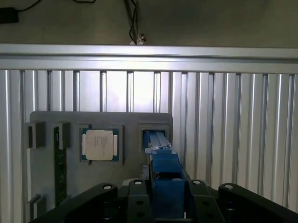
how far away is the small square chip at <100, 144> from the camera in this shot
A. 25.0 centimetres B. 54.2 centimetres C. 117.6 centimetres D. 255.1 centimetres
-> A.
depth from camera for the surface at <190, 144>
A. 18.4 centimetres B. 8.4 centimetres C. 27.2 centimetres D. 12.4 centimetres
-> C.
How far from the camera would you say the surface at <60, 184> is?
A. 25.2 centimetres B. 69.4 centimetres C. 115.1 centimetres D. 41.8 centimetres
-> A.
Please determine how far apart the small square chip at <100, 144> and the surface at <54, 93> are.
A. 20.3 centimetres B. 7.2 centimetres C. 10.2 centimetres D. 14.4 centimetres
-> C.
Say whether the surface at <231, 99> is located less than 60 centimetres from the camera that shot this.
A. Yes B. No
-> A.
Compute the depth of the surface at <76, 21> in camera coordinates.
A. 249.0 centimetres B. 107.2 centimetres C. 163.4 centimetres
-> B.
